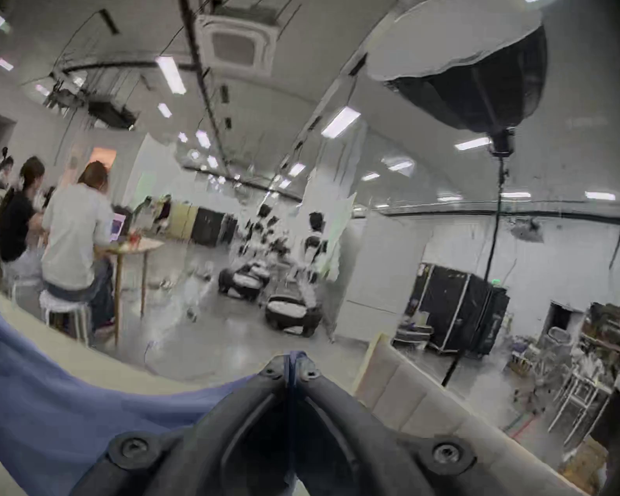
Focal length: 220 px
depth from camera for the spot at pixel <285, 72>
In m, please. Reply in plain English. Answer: Estimated at 4.05 metres.
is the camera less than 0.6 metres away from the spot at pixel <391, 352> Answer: No
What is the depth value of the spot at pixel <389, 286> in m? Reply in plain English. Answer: I'd estimate 2.86 metres.
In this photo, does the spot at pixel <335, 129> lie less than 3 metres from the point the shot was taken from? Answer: No
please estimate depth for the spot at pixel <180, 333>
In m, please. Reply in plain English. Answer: Its depth is about 1.73 metres.
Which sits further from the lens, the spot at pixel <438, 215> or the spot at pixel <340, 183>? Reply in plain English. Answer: The spot at pixel <438, 215> is deeper.
